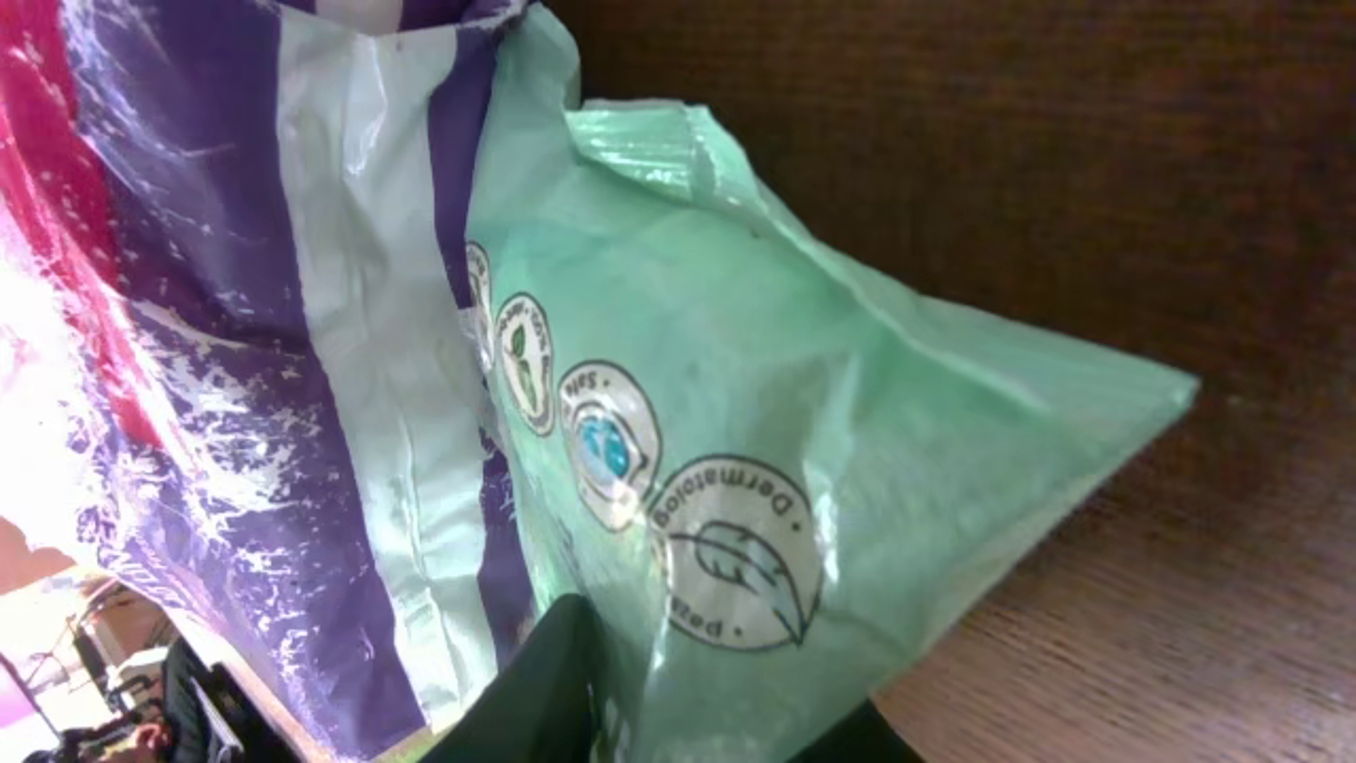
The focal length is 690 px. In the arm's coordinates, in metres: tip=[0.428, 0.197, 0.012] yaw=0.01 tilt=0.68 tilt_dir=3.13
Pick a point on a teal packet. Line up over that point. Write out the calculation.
Teal packet: pixel (801, 444)
Where the gripper would land: (754, 556)
Offset right in the picture ~ 0.020 m
Offset up in the picture ~ 0.040 m
Picture right, in the arm's axes = (cos(yaw), sin(yaw)) = (cos(0.01), sin(0.01)) = (1.000, 0.010)
Picture up, in the arm's axes = (-sin(yaw), cos(yaw)) = (-0.010, 1.000)
Move = offset right * picture right + offset up * picture up = 0.020 * (1.000, 0.010) + 0.040 * (-0.010, 1.000) = (0.020, 0.040) m
Goal = tip + move = (0.428, 0.197) + (0.020, 0.040) = (0.448, 0.237) m
Length of the move = sqrt(0.020**2 + 0.040**2) = 0.045 m
Lined up to begin with (within 0.02 m)? 0.045 >= 0.02, so no
